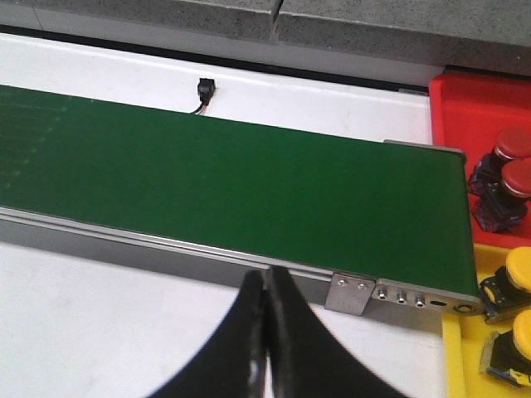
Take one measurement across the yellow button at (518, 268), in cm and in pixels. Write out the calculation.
True size ≈ 3.1 cm
Opposite edges: (518, 247), (518, 287)
Size in pixels = 287 - 247 = 40 px
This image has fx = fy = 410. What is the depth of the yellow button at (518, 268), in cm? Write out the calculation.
Depth = focal length * true size / size in pixels = 410 * 3.1 / 40 = 31.8 cm
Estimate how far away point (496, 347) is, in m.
0.319
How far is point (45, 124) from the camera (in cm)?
41.1
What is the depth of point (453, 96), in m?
0.527
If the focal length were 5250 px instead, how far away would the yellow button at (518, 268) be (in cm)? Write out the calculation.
Depth = focal length * true size / size in pixels = 5250 * 3.1 / 40 = 406.9 cm
